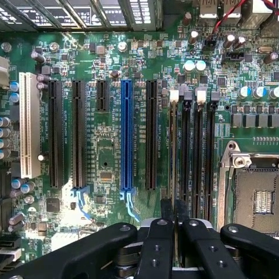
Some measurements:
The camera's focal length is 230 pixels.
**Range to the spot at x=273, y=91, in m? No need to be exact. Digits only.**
0.18

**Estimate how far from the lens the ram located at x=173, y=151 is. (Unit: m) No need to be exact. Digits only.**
0.19

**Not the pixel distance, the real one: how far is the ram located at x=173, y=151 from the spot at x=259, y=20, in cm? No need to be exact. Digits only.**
12

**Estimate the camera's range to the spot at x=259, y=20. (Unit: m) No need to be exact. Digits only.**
0.17

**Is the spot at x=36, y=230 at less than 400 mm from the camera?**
yes

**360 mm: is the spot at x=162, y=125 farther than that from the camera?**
no

